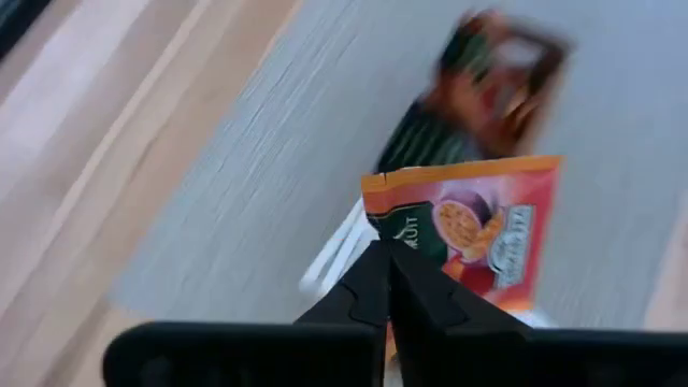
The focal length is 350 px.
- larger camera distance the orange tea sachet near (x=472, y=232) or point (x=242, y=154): point (x=242, y=154)
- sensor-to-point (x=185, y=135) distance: 0.30 metres
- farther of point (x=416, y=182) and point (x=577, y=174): point (x=577, y=174)
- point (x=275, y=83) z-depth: 0.31 metres
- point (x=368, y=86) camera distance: 0.31 metres
